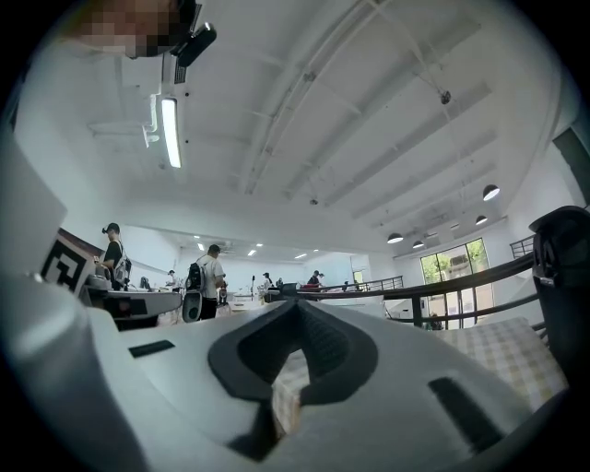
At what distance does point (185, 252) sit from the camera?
6.183 meters

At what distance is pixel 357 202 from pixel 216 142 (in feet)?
14.578

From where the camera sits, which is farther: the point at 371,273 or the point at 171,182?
the point at 371,273

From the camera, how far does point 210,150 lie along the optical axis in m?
2.288

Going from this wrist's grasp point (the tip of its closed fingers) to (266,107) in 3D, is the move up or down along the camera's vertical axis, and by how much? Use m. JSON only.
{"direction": "up", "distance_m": 1.929}

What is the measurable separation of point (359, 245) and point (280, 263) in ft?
13.034

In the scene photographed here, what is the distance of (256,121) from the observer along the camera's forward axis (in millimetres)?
1916

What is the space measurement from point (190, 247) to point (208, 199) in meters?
5.088

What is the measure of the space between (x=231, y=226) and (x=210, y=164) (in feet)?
4.969

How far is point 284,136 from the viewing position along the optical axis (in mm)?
2331

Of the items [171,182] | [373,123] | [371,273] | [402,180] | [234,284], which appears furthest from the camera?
[234,284]

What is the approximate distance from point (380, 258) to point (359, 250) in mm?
1611

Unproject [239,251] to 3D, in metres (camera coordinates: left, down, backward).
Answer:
(2.815, 0.926, -6.567)

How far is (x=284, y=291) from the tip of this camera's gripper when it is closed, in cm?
207.9

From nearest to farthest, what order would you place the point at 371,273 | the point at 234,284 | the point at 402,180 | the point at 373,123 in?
the point at 373,123 < the point at 402,180 < the point at 371,273 < the point at 234,284

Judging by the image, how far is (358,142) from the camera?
2506mm

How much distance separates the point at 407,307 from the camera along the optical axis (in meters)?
6.357

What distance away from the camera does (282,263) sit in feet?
23.252

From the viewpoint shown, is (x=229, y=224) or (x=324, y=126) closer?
(x=324, y=126)

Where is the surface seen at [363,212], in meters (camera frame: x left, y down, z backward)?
(-2.555, -0.759, -4.893)

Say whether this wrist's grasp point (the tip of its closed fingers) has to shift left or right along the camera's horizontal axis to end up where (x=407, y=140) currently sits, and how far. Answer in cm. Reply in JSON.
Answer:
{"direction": "right", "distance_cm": 254.1}

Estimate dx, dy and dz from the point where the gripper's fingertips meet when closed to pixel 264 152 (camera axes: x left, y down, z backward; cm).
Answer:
(59.6, -157.6, -228.1)

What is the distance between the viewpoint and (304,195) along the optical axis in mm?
4128

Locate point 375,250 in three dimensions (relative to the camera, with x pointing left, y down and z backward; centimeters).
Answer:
(-351.7, 78.1, -559.9)

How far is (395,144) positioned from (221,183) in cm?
430.9

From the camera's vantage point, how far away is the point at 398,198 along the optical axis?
4.030 meters

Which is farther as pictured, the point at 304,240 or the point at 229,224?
the point at 304,240
